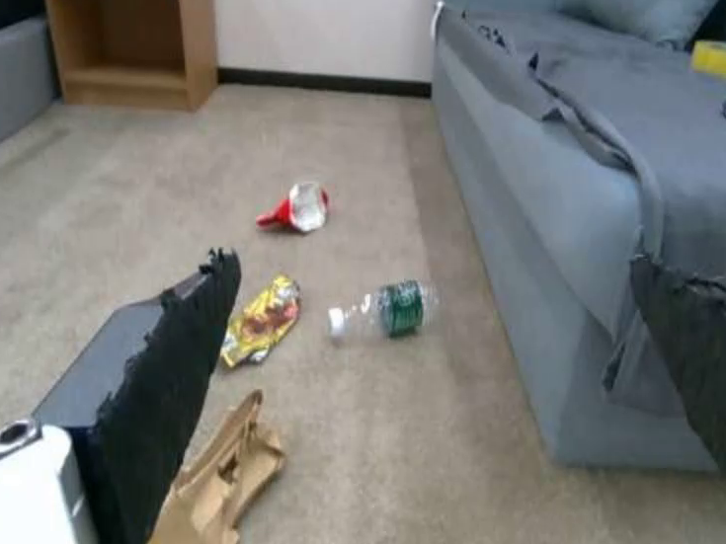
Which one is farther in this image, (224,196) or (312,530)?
(224,196)

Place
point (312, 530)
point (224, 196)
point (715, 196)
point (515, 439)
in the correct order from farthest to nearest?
point (224, 196)
point (515, 439)
point (312, 530)
point (715, 196)

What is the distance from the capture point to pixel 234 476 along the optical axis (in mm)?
537

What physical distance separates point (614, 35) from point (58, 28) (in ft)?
5.217

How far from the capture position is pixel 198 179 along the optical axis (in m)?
1.218

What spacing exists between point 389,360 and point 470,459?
0.603 ft

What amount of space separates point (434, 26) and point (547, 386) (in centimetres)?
109.8

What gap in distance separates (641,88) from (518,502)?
0.483 m

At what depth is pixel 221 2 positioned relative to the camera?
1794 mm

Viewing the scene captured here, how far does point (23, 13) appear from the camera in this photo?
1.482m

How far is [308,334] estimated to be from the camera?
30.87 inches

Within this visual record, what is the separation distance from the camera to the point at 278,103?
1726 millimetres

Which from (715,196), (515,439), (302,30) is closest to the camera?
(715,196)

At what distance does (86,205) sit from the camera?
1.082 metres

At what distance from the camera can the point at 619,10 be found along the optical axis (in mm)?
1179

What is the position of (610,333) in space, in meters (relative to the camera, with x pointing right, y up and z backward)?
(0.258, -0.048, -0.480)

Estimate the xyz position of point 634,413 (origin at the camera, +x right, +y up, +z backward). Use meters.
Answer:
(0.325, -0.127, -0.550)

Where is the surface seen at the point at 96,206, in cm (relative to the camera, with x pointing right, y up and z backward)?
(-57.1, 10.5, -107.6)

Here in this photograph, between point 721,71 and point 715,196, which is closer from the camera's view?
point 715,196

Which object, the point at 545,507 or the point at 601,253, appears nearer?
the point at 601,253

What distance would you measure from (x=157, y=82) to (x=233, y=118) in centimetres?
26.4

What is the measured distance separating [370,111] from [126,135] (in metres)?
0.778

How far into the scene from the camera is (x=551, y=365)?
1.934 feet
